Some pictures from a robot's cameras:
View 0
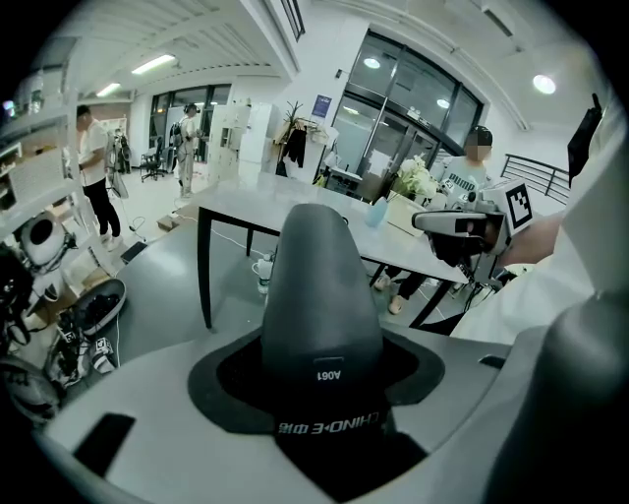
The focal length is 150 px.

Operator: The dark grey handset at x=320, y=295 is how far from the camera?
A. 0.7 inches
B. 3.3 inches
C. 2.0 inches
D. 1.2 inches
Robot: B. 3.3 inches
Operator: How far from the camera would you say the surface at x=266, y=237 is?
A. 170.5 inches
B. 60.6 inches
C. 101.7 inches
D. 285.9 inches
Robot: B. 60.6 inches
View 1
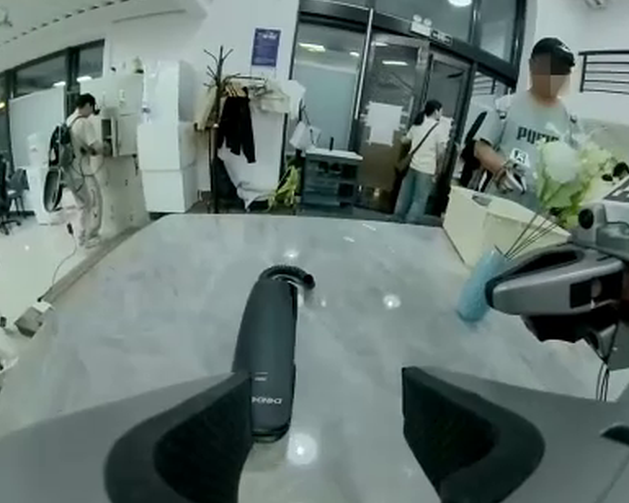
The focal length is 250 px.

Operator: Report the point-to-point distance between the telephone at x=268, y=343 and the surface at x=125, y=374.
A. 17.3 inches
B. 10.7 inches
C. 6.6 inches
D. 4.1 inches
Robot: C. 6.6 inches
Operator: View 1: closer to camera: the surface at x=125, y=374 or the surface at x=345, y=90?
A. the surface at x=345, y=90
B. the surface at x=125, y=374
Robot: B. the surface at x=125, y=374
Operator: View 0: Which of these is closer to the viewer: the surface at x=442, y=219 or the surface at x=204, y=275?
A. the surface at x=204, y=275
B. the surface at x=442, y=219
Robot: B. the surface at x=442, y=219
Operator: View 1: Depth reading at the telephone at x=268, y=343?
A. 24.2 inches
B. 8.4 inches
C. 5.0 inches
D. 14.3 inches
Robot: B. 8.4 inches
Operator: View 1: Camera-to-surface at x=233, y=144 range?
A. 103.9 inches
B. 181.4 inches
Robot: A. 103.9 inches
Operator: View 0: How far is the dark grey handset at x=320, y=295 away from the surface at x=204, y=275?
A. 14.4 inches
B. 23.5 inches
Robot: B. 23.5 inches
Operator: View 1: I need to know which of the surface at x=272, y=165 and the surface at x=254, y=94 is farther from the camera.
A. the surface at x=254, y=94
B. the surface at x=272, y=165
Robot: B. the surface at x=272, y=165
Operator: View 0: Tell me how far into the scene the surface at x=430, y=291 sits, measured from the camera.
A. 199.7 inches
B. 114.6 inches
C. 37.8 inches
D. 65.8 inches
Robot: D. 65.8 inches
